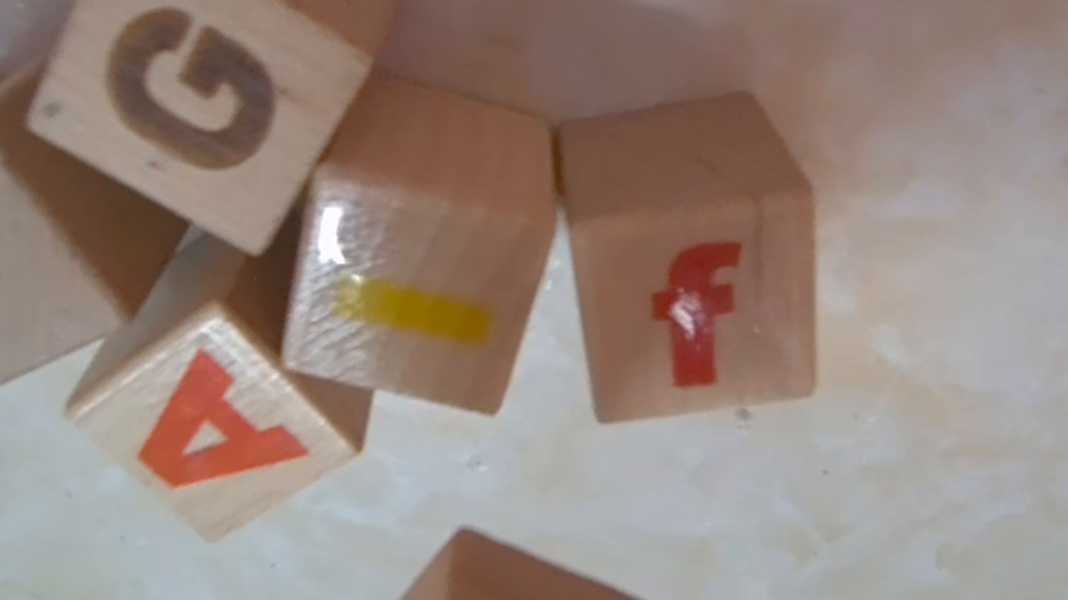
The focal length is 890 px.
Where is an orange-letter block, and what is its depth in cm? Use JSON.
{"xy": [683, 179], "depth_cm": 11.0}
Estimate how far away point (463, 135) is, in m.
0.117
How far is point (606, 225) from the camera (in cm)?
10.6
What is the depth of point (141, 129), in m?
0.100
